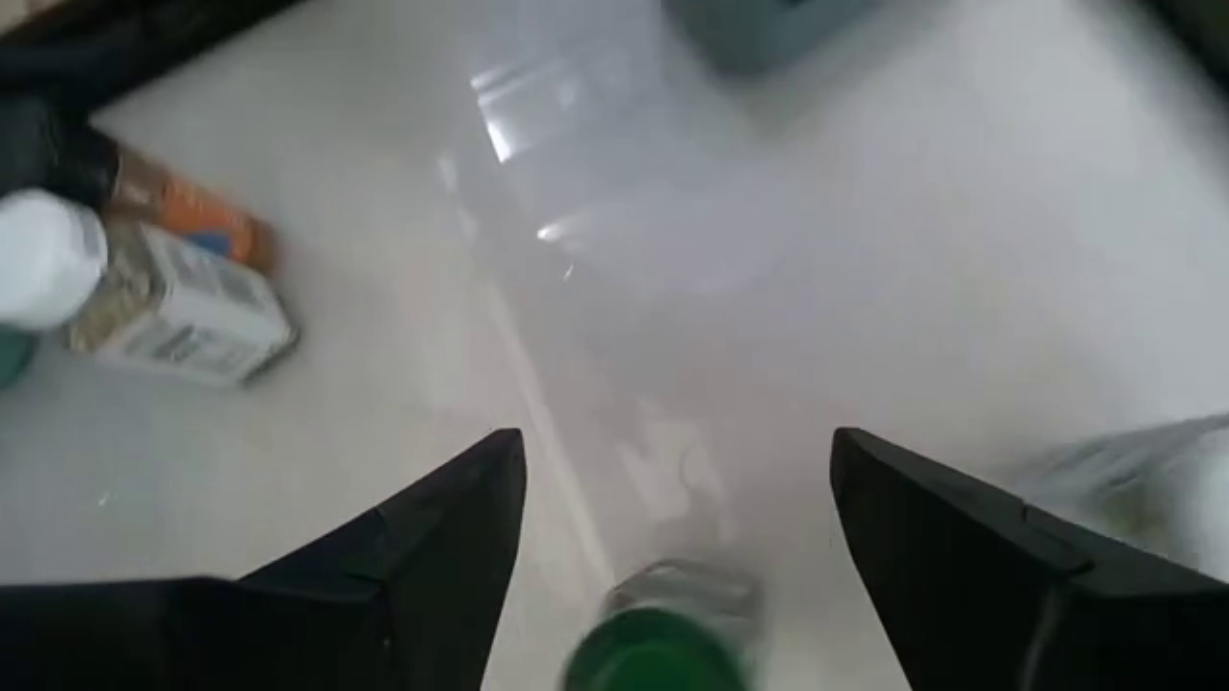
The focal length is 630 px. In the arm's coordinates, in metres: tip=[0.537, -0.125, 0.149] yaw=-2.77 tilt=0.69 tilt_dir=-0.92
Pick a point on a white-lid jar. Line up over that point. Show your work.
White-lid jar: at (52, 237)
Going straight down, the gripper lands at: (735, 500)
Gap right in the image: about -0.216 m
Gap up in the image: about 0.082 m
Image right, in the arm's axes = (cos(yaw), sin(yaw)) = (cos(-2.77), sin(-2.77)) = (-0.932, -0.363)
Image up, in the arm's axes = (-sin(yaw), cos(yaw)) = (0.363, -0.932)
Move = gap right * image right + gap up * image up = -0.216 * (-0.932, -0.363) + 0.082 * (0.363, -0.932) = (0.231, 0.002) m
Goal = tip + move = (0.537, -0.125) + (0.231, 0.002) = (0.768, -0.123) m
Distance to move = sqrt(0.231^2 + 0.002^2) = 0.231 m
Lined up to begin with (within 0.02 m)? 0.231 >= 0.02, so no
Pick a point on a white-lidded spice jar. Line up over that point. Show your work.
White-lidded spice jar: at (160, 308)
Going straight down, the gripper lands at: (735, 500)
Gap right in the image: about -0.206 m
Gap up in the image: about 0.069 m
Image right, in the arm's axes = (cos(yaw), sin(yaw)) = (cos(-2.77), sin(-2.77)) = (-0.932, -0.363)
Image up, in the arm's axes = (-sin(yaw), cos(yaw)) = (0.363, -0.932)
Move = gap right * image right + gap up * image up = -0.206 * (-0.932, -0.363) + 0.069 * (0.363, -0.932) = (0.217, 0.010) m
Goal = tip + move = (0.537, -0.125) + (0.217, 0.010) = (0.754, -0.115) m
Distance to move = sqrt(0.217^2 + 0.010^2) = 0.217 m
Lined up to begin with (within 0.02 m)? 0.217 >= 0.02, so no
